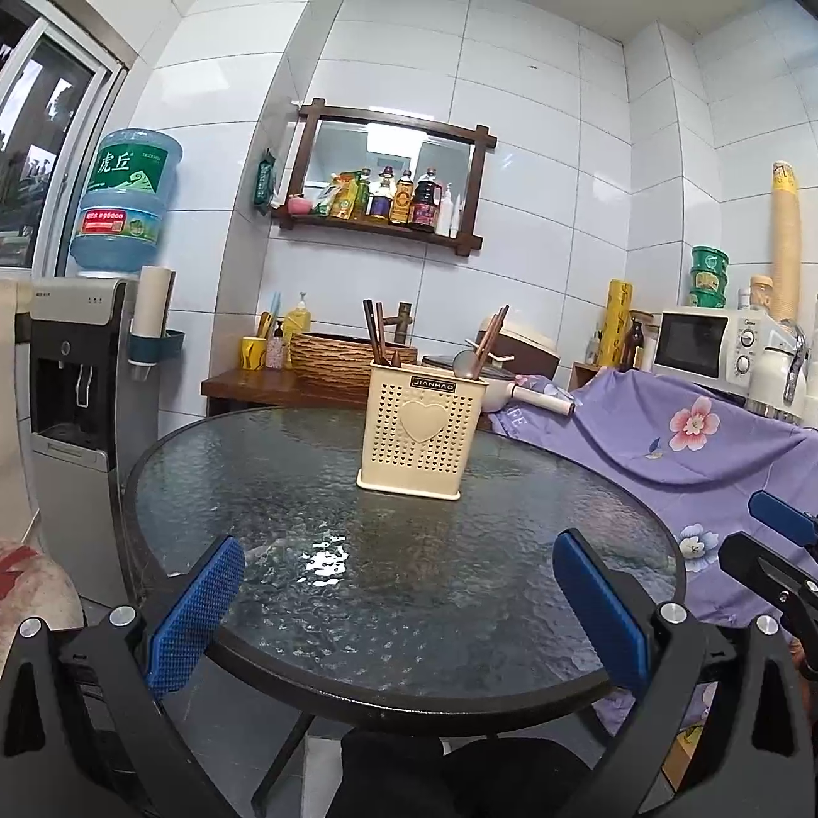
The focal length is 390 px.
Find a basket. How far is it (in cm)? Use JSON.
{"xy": [423, 413], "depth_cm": 45.8}
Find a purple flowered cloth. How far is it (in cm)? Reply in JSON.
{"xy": [688, 452], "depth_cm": 77.0}
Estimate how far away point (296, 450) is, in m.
0.580
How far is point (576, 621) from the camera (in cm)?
27.2
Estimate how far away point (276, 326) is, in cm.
135.1
